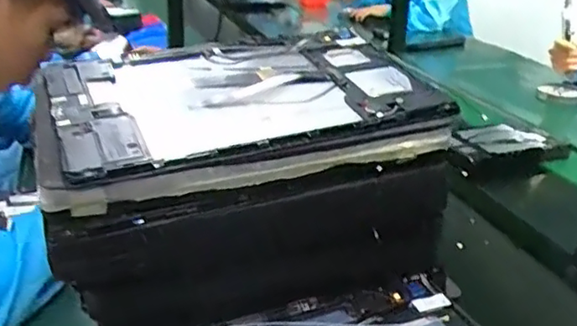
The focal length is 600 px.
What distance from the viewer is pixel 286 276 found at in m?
0.409

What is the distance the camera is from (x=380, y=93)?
0.402 meters

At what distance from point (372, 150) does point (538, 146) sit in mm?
945

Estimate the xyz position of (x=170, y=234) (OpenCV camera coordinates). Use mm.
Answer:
(-66, 40, 337)

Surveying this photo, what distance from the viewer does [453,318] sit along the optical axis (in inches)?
14.20

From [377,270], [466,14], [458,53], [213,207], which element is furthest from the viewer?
[466,14]

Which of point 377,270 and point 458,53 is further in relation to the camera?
point 458,53

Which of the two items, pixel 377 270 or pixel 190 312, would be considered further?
pixel 377 270

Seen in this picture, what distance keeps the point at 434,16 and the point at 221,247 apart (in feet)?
7.894

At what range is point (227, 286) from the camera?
1.280ft

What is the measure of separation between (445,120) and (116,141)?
0.199 meters

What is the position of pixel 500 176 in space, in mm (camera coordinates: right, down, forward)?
(432, 28, 1231)

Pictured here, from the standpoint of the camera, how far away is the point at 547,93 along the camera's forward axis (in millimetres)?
1628

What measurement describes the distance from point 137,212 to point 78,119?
72mm

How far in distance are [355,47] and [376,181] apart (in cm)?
15.1

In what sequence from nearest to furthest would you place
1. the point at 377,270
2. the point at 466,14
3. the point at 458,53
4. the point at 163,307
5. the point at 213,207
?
the point at 213,207 → the point at 163,307 → the point at 377,270 → the point at 458,53 → the point at 466,14

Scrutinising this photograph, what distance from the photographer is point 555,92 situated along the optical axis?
164.9cm

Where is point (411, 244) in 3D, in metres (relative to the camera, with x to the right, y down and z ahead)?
(0.088, 0.059, 0.432)

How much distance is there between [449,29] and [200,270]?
2.542 m

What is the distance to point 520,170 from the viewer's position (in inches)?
48.44

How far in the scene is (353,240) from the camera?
40.8 cm

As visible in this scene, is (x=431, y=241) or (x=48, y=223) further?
(x=431, y=241)

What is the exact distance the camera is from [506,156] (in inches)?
46.75
